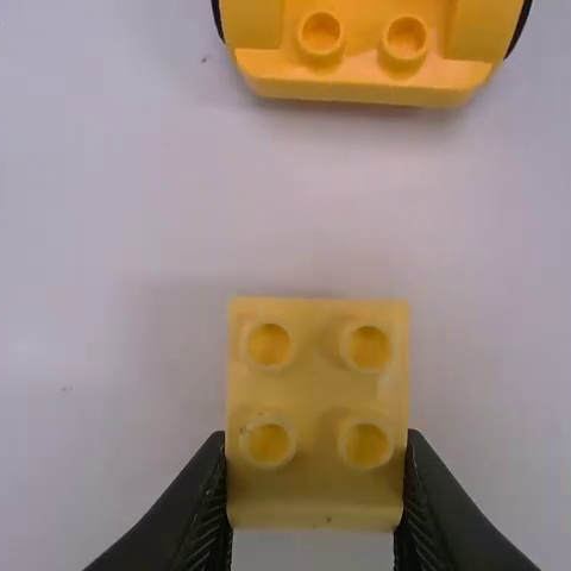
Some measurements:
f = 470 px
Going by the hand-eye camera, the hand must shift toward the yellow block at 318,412 up.
